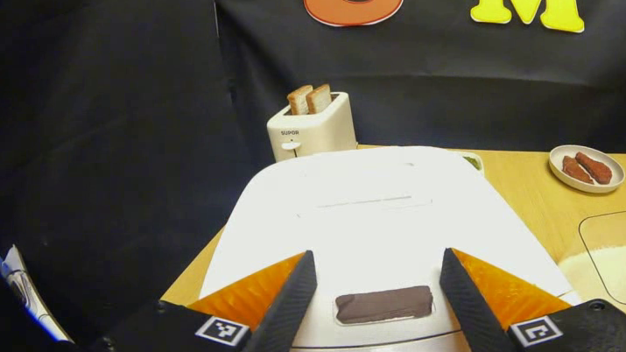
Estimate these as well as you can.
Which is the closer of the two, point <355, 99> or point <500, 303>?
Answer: point <500, 303>
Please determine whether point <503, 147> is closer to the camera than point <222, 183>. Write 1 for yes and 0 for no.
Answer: 1
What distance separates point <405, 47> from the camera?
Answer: approximately 56.1 cm
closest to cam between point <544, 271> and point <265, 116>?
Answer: point <544, 271>
